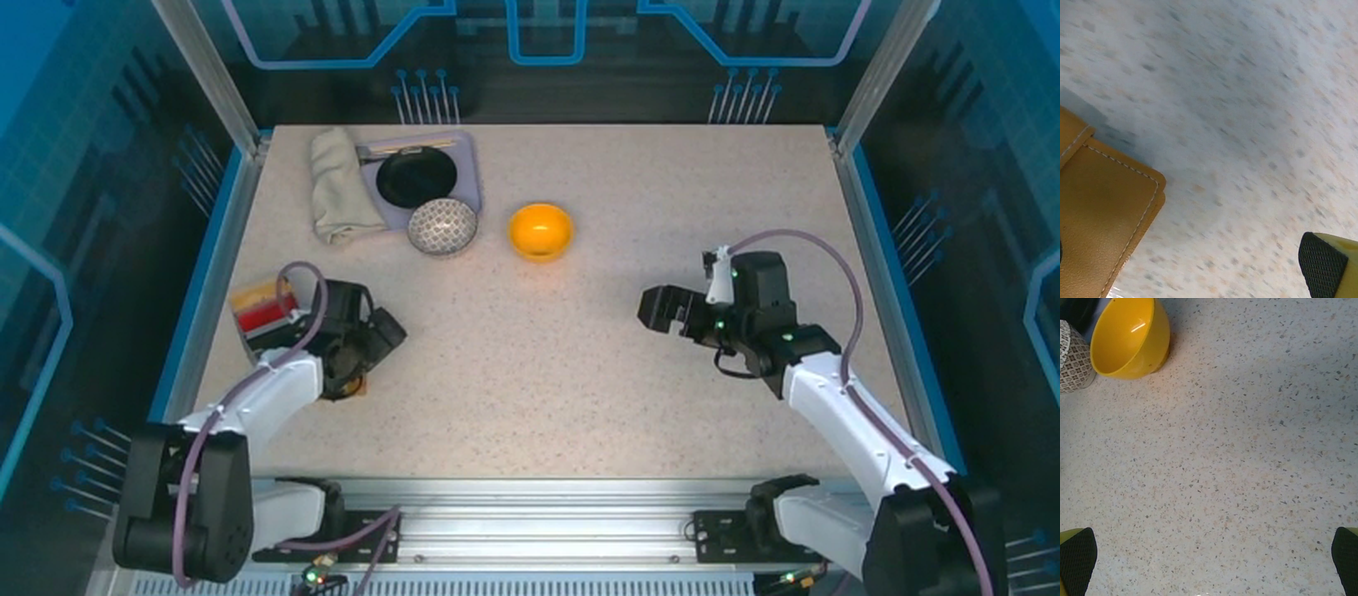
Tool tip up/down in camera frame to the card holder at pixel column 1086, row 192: up
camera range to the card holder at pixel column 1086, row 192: 4 in
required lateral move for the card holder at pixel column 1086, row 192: left
